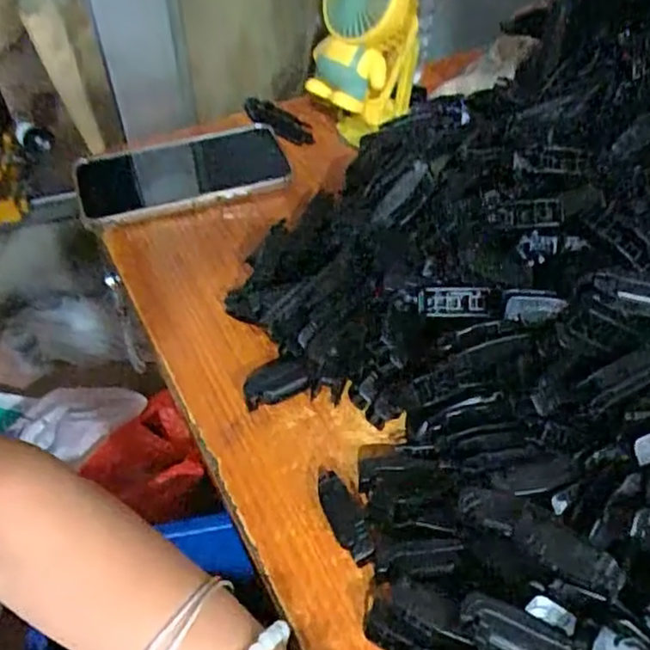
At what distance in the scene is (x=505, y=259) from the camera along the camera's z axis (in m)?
0.372

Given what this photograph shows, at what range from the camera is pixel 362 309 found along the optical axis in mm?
386

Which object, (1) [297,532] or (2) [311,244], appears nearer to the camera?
(1) [297,532]

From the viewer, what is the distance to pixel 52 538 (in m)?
0.288

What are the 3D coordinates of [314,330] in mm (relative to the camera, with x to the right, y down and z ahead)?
(-6, 3, 393)

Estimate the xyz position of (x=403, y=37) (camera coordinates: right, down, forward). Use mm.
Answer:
(59, -215, 488)

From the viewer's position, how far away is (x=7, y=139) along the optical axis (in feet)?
4.006

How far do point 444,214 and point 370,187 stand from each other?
79 millimetres

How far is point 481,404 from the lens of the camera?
14.17 inches

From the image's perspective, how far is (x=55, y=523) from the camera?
0.291 meters

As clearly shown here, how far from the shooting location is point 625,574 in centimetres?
28.1

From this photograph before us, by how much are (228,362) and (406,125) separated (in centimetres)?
26.4

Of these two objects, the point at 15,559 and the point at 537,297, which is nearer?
the point at 15,559

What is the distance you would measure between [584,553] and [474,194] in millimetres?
226

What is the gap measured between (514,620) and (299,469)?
14.0 centimetres

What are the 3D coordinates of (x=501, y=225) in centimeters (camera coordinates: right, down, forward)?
(10.6, -5.9, 39.0)

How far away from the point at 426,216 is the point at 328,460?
6.32 inches

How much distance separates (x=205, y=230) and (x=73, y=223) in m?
0.913

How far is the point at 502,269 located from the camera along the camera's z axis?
1.208 ft

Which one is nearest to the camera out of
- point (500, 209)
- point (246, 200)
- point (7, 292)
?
point (500, 209)

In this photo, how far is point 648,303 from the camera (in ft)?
1.106

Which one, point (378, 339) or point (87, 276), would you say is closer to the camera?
point (378, 339)

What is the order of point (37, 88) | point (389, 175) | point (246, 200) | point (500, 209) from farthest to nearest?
point (37, 88) > point (246, 200) > point (389, 175) > point (500, 209)
